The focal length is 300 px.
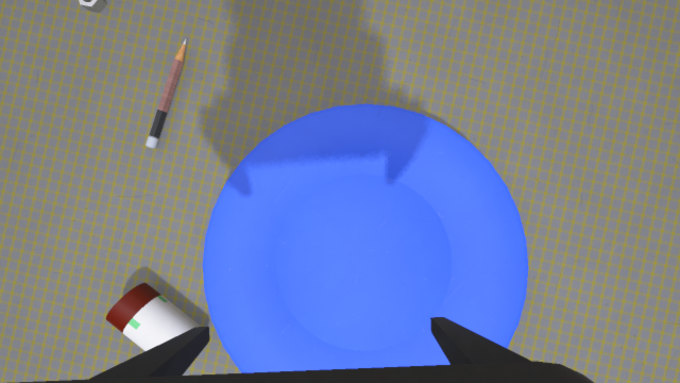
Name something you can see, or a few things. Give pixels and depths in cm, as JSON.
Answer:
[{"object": "pencil", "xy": [166, 98], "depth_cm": 23.9}, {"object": "battery", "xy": [149, 317], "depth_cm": 21.5}, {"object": "plate", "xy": [361, 245], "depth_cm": 23.9}]

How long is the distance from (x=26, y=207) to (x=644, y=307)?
0.504 m

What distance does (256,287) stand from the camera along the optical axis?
0.235 metres

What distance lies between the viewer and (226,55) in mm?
246

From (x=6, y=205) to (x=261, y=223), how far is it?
212 millimetres

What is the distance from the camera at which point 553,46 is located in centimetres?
24.3

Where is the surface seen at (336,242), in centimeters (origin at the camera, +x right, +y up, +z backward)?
(-0.3, -4.0, -24.0)

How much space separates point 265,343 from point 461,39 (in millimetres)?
284

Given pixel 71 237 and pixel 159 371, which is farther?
pixel 71 237

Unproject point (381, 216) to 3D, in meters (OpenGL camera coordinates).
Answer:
(0.033, -0.020, -0.239)

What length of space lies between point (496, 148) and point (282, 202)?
0.176 m

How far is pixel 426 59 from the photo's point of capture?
0.244 meters

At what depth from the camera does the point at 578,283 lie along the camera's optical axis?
0.791 feet

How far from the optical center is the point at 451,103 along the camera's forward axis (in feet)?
0.799

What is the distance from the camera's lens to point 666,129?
0.792 ft

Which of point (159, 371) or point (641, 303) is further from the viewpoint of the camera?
point (641, 303)

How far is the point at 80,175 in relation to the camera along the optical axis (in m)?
0.247
